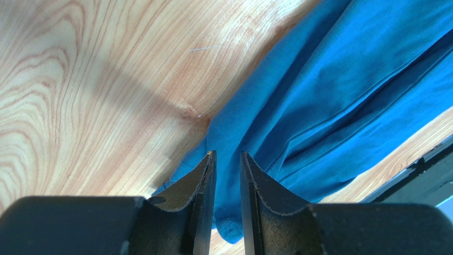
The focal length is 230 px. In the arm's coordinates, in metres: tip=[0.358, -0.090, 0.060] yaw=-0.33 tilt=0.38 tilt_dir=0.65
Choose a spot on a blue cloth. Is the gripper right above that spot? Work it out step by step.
Blue cloth: at (348, 86)
Going straight down, the gripper lands at: (220, 135)
Error right in the picture ~ 0.102 m
Error up in the picture ~ 0.031 m
Picture right, in the arm's axes = (cos(yaw), sin(yaw)) = (cos(-0.33), sin(-0.33)) = (0.946, -0.324)
Picture up, in the arm's axes = (-sin(yaw), cos(yaw)) = (0.324, 0.946)
Move = error right * picture right + error up * picture up = 0.102 * (0.946, -0.324) + 0.031 * (0.324, 0.946) = (0.107, -0.004) m
Goal = tip + move = (0.358, -0.090) + (0.107, -0.004) = (0.465, -0.094) m
Distance to move = sqrt(0.107**2 + (-0.004)**2) = 0.107 m
Lined up (within 0.02 m)? 0.107 >= 0.02, so no
